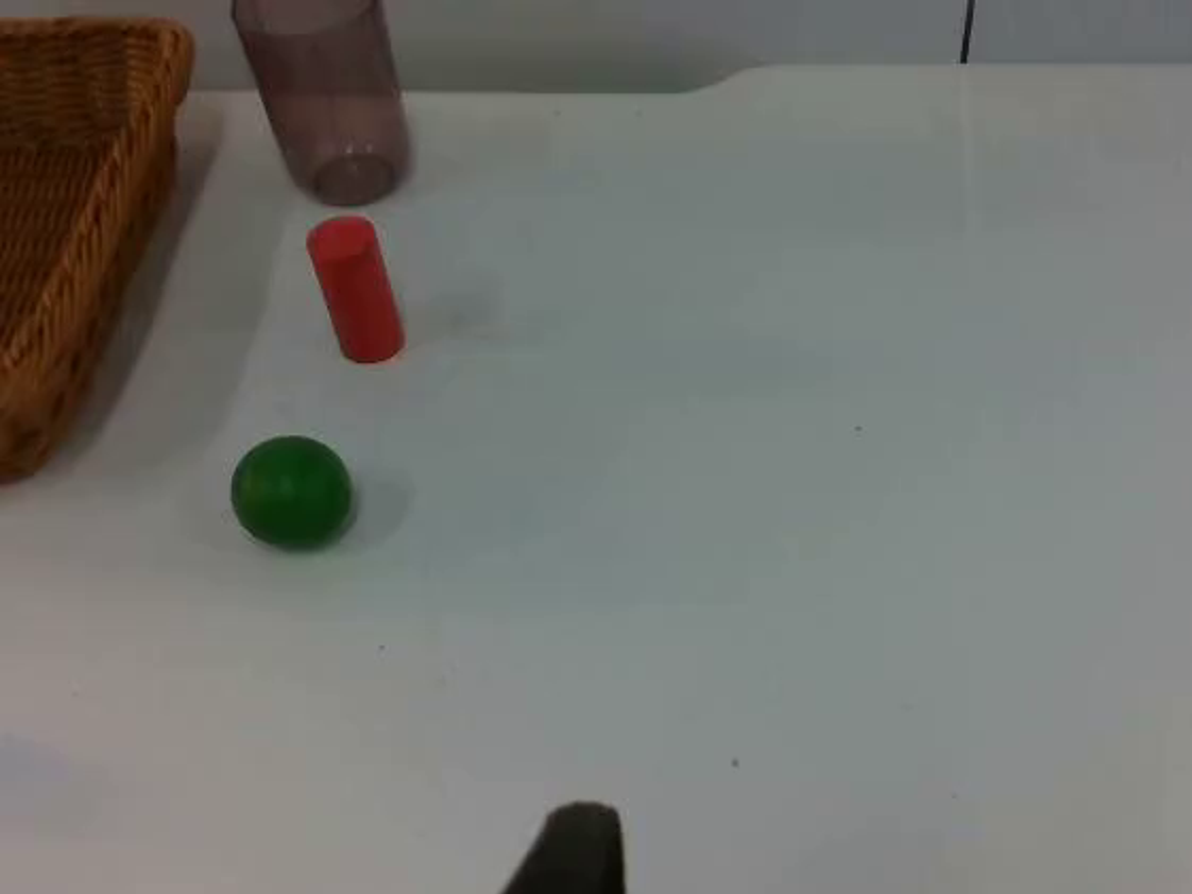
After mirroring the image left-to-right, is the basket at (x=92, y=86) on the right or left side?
Right
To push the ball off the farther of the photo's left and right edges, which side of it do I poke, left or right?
Left
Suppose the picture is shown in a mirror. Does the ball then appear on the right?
Yes
